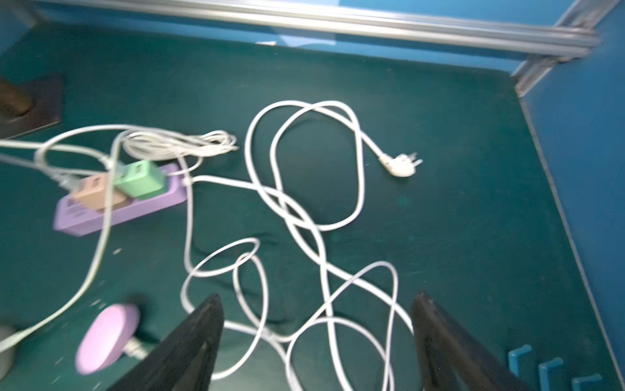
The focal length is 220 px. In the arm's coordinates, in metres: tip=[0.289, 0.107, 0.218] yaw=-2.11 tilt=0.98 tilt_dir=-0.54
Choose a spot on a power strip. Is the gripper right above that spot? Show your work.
Power strip: at (135, 211)
Spot straight below the gripper: (313, 314)
Gap right in the image ≈ -0.261 m
Gap up in the image ≈ 0.118 m
Image right, in the arm's axes = (cos(yaw), sin(yaw)) = (cos(-2.11), sin(-2.11)) = (-0.513, -0.858)
Image up, in the arm's axes = (-sin(yaw), cos(yaw)) = (0.858, -0.513)
Move = gap right × image right + gap up × image up = -0.261 × (-0.513, -0.858) + 0.118 × (0.858, -0.513) = (0.235, 0.163) m
New position = tip + move = (0.289, 0.107) + (0.235, 0.163) = (0.524, 0.270) m
Length of the move = √(0.235² + 0.163²) = 0.286 m
Lined up (within 0.02 m)? 0.286 ≥ 0.02, so no
